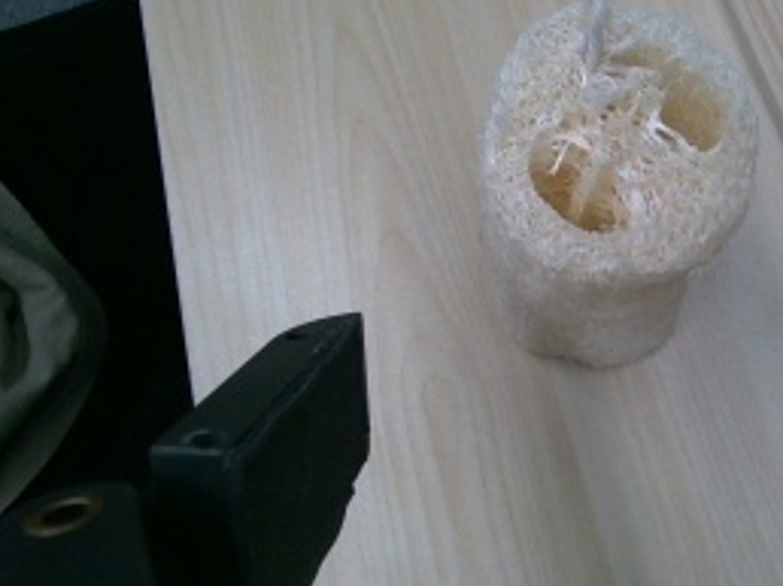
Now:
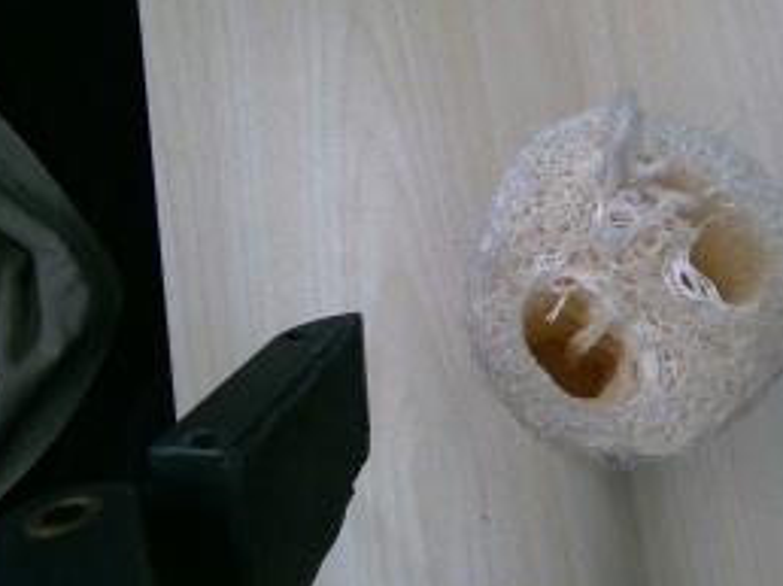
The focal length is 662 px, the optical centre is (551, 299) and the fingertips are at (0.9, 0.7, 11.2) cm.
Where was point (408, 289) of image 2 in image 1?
[406, 244]
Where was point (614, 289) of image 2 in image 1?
[602, 140]
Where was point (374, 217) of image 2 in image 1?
[371, 188]
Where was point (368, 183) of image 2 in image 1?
[363, 160]
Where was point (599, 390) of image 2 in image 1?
[599, 228]
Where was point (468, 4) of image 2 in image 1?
[440, 11]
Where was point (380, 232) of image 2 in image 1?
[377, 199]
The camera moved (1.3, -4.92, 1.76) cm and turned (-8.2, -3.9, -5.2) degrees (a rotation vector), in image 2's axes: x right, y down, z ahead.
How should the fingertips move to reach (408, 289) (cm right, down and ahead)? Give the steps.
Match in image 1: (406, 244)
Lens distortion: small
With the camera's turn undone = (406, 244) rotated by (8.2, 3.9, 5.2) degrees = (460, 137)
Shift in y = 137 − 289 = -152 px
Pixels from centre = 137 − 299 = -162 px
Depth = (focal length × move down − pixels from centre × move ahead) ÷ shift = (662 × (-4.92) − (-162) × 1.76) ÷ (-152) = (-3257.04 − (-285.12)) ÷ (-152) = -2971.92 ÷ (-152) = 19.6 cm
Right of the camera = (x − centre x) × depth ÷ focal length = (408 − 551) × 19.6 ÷ 662 = -4.2 cm
Down from the camera = (y − centre y) × depth ÷ focal length = (289 − 299) × 19.6 ÷ 662 = -0.3 cm
Offset = (right, down, depth) − fingertips = (-4.2, -0.3, 19.6) − (0.9, 0.7, 11.2) = (-5.1, -1.0, 8.4) cm
Would the fingertips close on that exact spot? no
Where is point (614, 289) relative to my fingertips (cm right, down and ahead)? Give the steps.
Match in image 1: (602, 140)
Lens distortion: small
With the camera's turn undone = (602, 140) rotated by (8.2, 3.9, 5.2) degrees = (671, 42)
Shift in y = 42 − 289 = -247 px
Pixels from centre = 42 − 299 = -257 px
Depth = (focal length × move down − pixels from centre × move ahead) ÷ shift = (662 × (-4.92) − (-257) × 1.76) ÷ (-247) = (-3257.04 − (-452.32)) ÷ (-247) = -2804.72 ÷ (-247) = 11.4 cm
Right of the camera = (x − centre x) × depth ÷ focal length = (614 − 551) × 11.4 ÷ 662 = 1.1 cm
Down from the camera = (y − centre y) × depth ÷ focal length = (289 − 299) × 11.4 ÷ 662 = -0.2 cm
Offset = (right, down, depth) − fingertips = (1.1, -0.2, 11.4) − (0.9, 0.7, 11.2) = (0.2, -0.9, 0.2) cm
Would the fingertips close on that exact spot? yes
